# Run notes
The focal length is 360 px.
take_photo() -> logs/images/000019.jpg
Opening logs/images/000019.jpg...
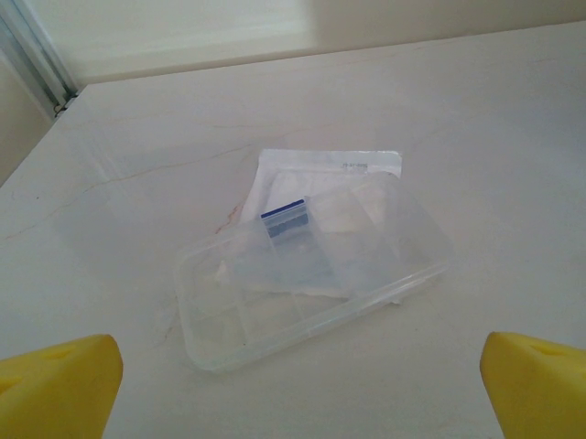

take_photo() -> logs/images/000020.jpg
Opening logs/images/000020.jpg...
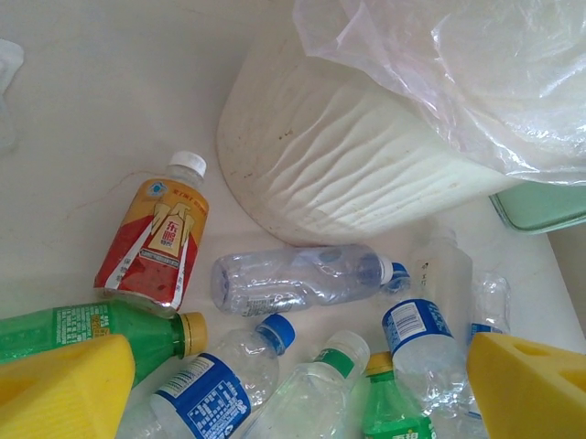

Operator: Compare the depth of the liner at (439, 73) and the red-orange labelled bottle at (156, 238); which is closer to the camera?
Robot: the liner
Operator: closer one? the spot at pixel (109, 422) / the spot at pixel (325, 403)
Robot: the spot at pixel (109, 422)
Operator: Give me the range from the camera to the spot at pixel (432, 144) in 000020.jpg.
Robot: 19.1 cm
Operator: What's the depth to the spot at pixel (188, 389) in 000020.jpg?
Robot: 22.9 cm
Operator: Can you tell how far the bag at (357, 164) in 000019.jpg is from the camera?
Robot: 23.6 cm
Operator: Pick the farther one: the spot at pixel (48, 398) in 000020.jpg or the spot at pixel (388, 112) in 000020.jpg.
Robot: the spot at pixel (388, 112) in 000020.jpg
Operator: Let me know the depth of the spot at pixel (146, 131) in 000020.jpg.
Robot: 33.6 cm
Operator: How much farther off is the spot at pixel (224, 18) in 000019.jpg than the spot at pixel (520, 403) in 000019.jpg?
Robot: 31.7 cm
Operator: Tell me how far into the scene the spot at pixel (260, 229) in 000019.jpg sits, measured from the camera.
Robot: 20.9 cm
